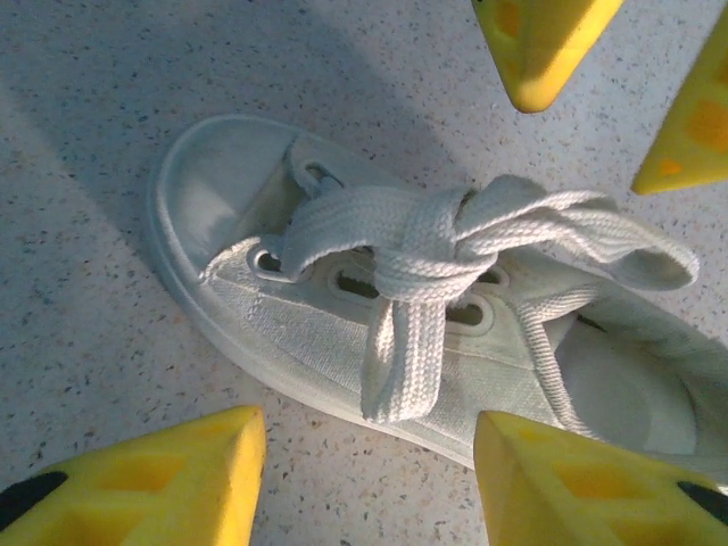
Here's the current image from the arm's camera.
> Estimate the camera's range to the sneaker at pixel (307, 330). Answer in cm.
I'd say 15.5 centimeters.
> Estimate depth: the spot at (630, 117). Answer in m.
The depth is 0.258 meters.
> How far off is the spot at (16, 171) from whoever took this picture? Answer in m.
I'd say 0.211 meters.
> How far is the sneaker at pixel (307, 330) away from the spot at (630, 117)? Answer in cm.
Just about 23.3 centimeters.
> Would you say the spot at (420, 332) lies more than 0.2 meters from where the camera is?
No.
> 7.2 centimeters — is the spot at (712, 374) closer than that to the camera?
No.
